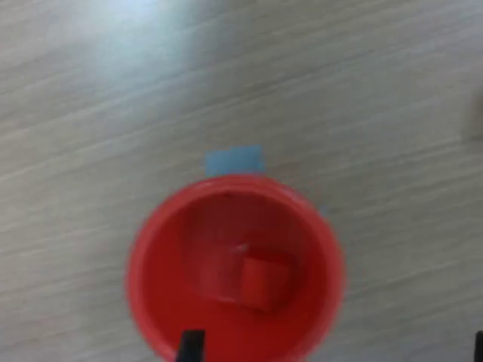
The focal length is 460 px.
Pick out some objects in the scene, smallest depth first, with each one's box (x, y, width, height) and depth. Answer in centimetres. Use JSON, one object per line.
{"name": "red cube", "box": [241, 255, 50, 57], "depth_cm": 25.0}
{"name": "red bowl", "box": [127, 175, 216, 187], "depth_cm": 26.6}
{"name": "blue tape piece", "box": [205, 145, 60, 31], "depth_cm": 26.7}

